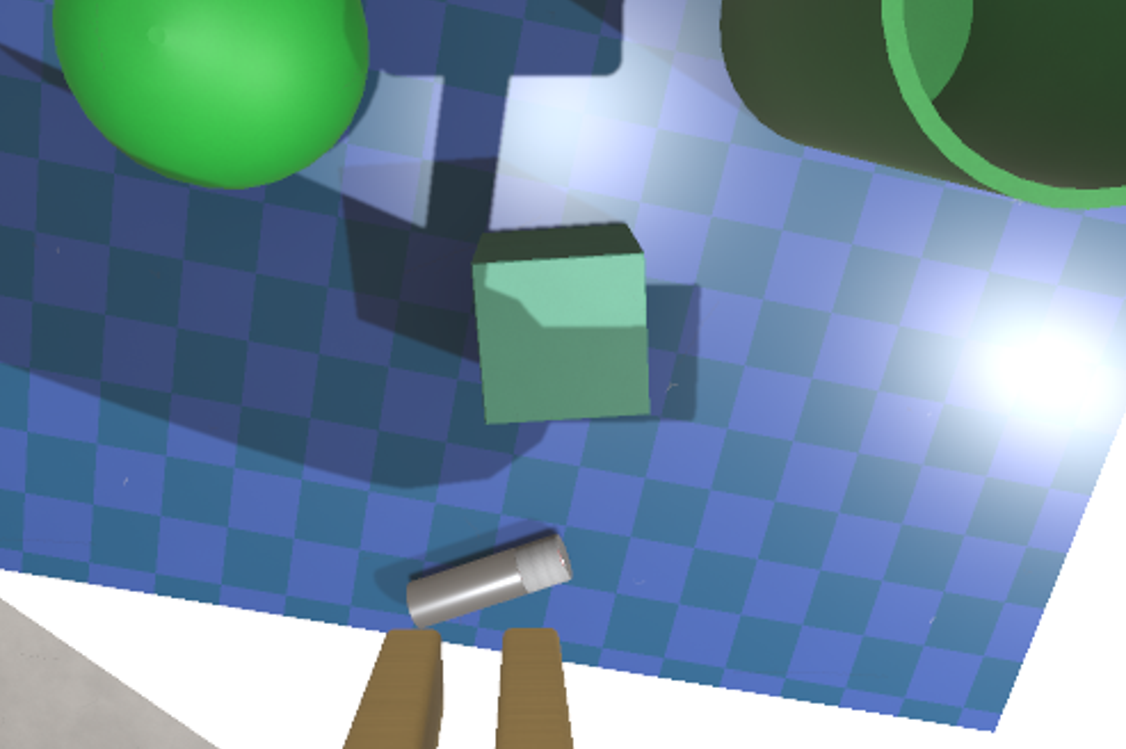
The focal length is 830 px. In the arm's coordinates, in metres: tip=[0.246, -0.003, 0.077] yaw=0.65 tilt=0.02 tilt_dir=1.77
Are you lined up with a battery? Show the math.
Battery: at (487, 581)
Going straight down, the gripper lands at: (504, 389)
Error right in the picture ≈ -0.007 m
Error up in the picture ≈ -0.072 m
Picture right, in the arm's axes = (cos(yaw), sin(yaw)) = (cos(0.65), sin(0.65)) = (0.796, 0.605)
Picture up, in the arm's axes = (-sin(yaw), cos(yaw)) = (-0.605, 0.796)
Move = error right × picture right + error up × picture up = -0.007 × (0.796, 0.605) + (-0.072) × (-0.605, 0.796) = (0.038, -0.062) m
Target = tip + move = (0.246, -0.003) + (0.038, -0.062) = (0.284, -0.065) m
Length of the move = √(0.038² + (-0.062)²) = 0.073 m
Lined up (within 0.02 m)? 0.073 ≥ 0.02, so no
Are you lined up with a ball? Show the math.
Ball: at (211, 35)
Going straight down, the gripper lands at: (504, 389)
Error right in the picture ≈ -0.053 m
Error up in the picture ≈ 0.083 m
Picture right, in the arm's axes = (cos(yaw), sin(yaw)) = (cos(0.65), sin(0.65)) = (0.796, 0.605)
Picture up, in the arm's axes = (-sin(yaw), cos(yaw)) = (-0.605, 0.796)
Move = error right × picture right + error up × picture up = -0.053 × (0.796, 0.605) + 0.083 × (-0.605, 0.796) = (-0.092, 0.034) m
Target = tip + move = (0.246, -0.003) + (-0.092, 0.034) = (0.154, 0.031) m
Length of the move = √((-0.092)² + 0.034²) = 0.098 m
Lined up (within 0.02 m)? 0.098 ≥ 0.02, so no
